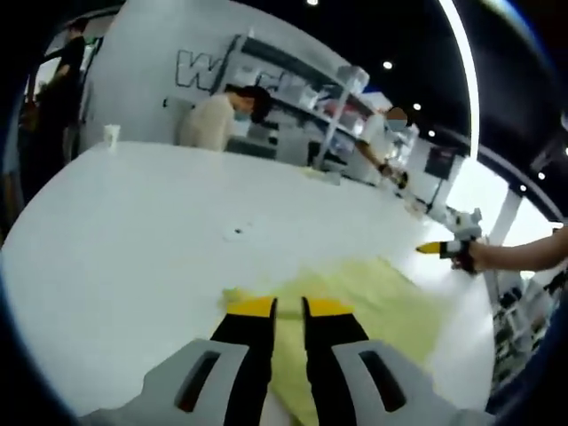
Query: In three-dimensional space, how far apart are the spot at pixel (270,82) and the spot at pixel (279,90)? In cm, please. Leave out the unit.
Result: 18.6
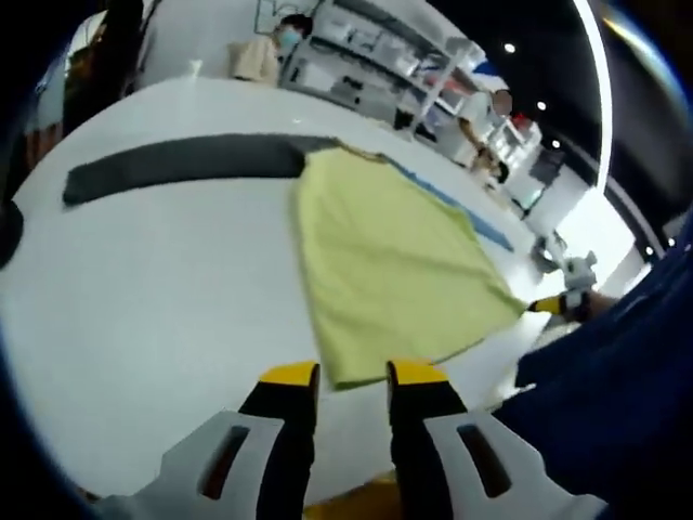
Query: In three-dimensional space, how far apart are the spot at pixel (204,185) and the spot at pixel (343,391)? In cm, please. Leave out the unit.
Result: 21.4
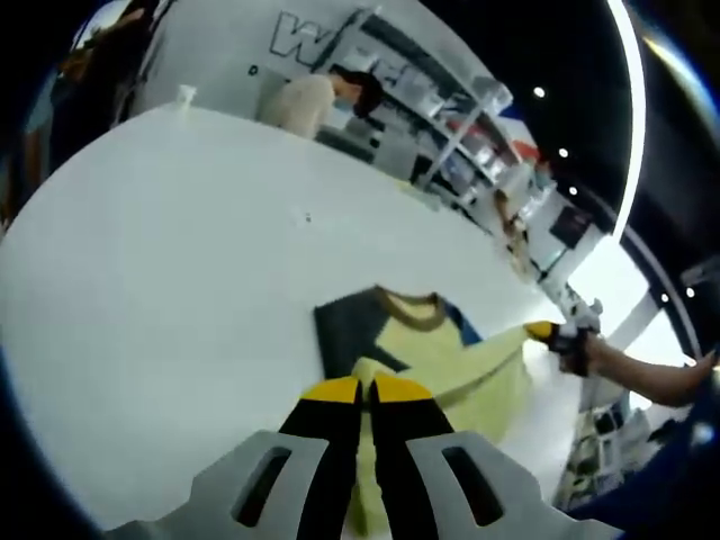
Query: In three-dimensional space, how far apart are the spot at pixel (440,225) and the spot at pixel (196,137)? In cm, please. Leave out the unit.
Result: 83.6
